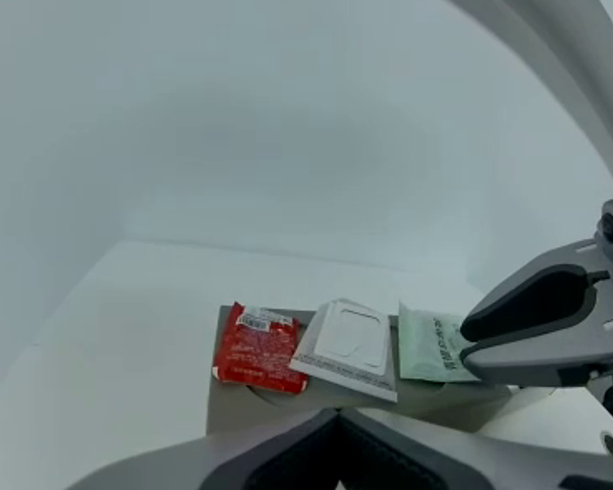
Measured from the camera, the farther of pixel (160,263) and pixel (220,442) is pixel (160,263).
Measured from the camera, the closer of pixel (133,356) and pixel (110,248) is pixel (133,356).
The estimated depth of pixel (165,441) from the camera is 143 mm.
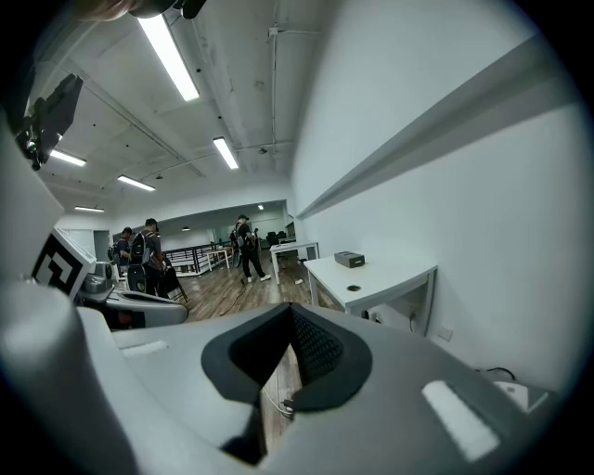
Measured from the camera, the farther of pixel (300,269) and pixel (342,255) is pixel (300,269).
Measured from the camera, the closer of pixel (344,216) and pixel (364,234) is pixel (364,234).
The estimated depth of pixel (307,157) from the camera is 2298 mm.
